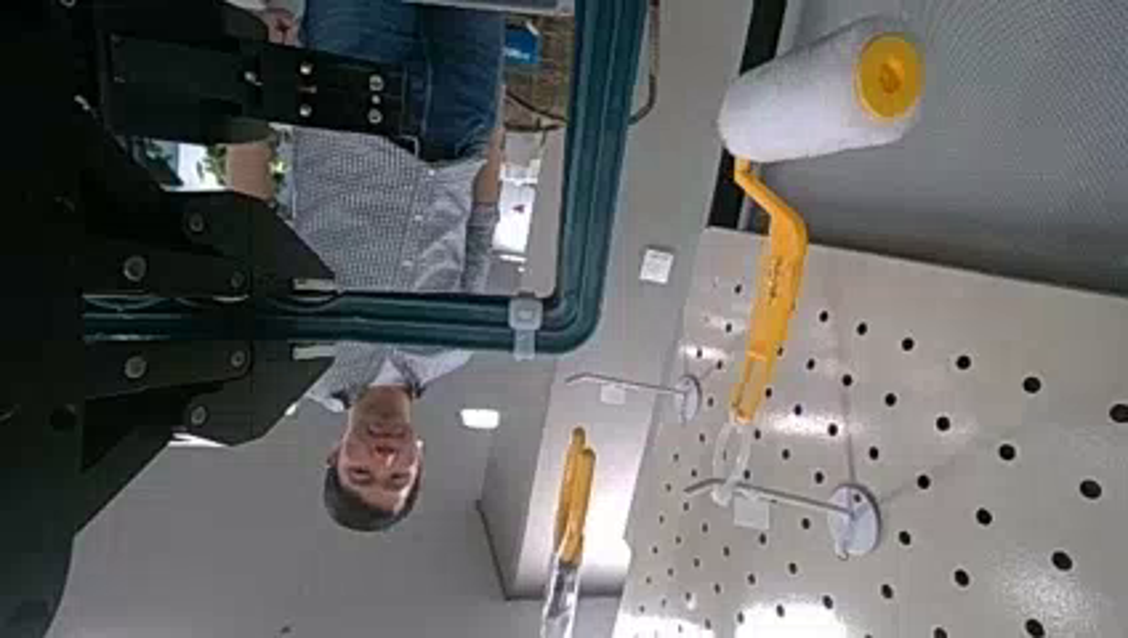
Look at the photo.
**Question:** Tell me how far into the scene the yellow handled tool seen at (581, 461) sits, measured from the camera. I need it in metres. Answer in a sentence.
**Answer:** I'd say 0.424 metres.

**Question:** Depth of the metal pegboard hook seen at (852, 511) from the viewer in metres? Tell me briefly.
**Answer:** Close to 0.296 metres.

